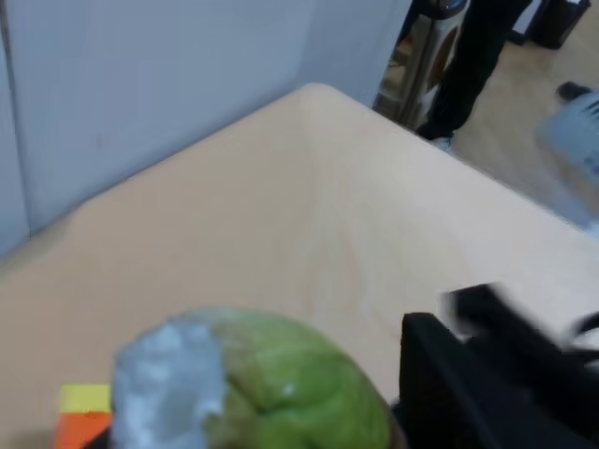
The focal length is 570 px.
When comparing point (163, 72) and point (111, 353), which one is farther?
point (163, 72)

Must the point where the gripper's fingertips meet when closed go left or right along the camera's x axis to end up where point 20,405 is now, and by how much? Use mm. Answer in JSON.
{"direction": "left", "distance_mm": 185}

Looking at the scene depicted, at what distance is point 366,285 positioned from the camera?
0.51 metres

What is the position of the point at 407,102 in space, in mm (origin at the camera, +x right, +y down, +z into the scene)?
(272, -320, 1482)

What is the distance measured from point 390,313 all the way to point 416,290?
4.2cm

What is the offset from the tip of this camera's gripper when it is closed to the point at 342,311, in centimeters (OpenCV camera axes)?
(3.0, 4.5, 36.6)

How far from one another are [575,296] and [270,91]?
1.281 ft

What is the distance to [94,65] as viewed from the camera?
1.352 feet

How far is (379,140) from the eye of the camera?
681 millimetres

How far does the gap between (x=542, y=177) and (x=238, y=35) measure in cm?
159.1

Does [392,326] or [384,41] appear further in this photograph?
[384,41]

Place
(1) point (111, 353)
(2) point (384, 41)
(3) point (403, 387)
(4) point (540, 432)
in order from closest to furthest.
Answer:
1. (4) point (540, 432)
2. (3) point (403, 387)
3. (1) point (111, 353)
4. (2) point (384, 41)

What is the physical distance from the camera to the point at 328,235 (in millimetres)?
547

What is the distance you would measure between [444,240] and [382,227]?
0.215 feet

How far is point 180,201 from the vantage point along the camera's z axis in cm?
53.1

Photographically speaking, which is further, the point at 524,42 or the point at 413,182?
the point at 524,42

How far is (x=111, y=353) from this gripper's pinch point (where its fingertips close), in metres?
0.33

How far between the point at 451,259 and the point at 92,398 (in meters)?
0.36

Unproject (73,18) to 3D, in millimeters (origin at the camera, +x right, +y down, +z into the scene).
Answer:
(-147, -134, 371)

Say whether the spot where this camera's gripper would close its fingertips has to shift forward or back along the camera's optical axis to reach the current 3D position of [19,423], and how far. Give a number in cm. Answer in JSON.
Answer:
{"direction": "forward", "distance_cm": 24.2}

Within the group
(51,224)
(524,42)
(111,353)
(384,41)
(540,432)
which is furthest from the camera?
(524,42)

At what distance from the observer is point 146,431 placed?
76 mm

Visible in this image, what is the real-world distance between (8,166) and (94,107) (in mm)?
77

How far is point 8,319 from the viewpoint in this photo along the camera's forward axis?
410 mm

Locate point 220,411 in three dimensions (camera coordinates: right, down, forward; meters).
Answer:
(-0.012, 0.026, 0.081)

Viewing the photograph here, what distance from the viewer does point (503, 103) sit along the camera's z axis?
2.19 m

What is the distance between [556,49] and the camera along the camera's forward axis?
2.66m
